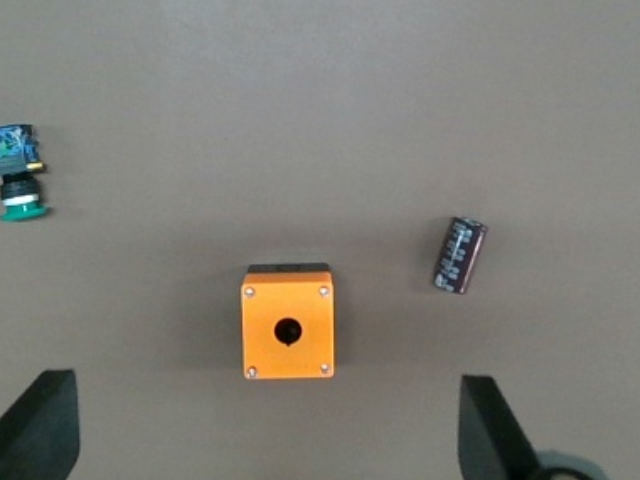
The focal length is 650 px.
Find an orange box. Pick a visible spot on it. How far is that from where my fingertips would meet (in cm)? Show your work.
Where the fingertips would meet: pixel (274, 391), depth ≈ 16.4 cm
Orange box: pixel (288, 298), depth ≈ 51.5 cm
Forward = object depth − fingertip depth = 51.5 − 16.4 = 35.1 cm
Right of the fingertips ≈ -1.2 cm
Down from the fingertips ≈ 5.4 cm
Straight-line distance = √(forward² + right² + down²) = √(35.1² + (-1.2)² + 5.4²) = 35.5 cm
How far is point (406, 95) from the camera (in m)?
0.563
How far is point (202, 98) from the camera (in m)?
0.559
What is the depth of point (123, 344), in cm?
57.7
